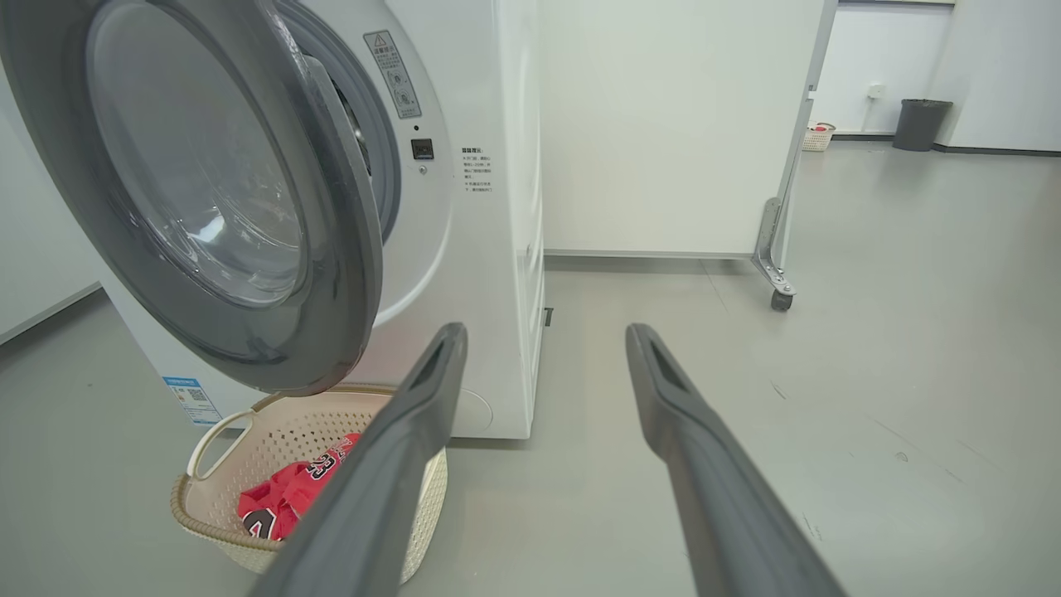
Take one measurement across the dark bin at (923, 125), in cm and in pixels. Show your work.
True size ~ 23.3 cm
Endpoints: (899, 120), (940, 129)
Size in the image = sqrt((940 - 899)**2 + (129 - 120)**2) = 42 px
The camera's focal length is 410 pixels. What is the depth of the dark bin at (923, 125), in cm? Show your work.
Distance = focal length * true size / size in the image = 410 * 23.3 / 42 = 227.5 cm
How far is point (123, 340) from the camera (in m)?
0.931
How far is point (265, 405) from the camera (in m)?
0.547
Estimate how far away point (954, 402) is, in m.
0.684
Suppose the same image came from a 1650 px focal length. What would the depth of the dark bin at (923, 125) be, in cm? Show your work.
Distance = focal length * true size / size in the image = 1650 * 23.3 / 42 = 915.4 cm
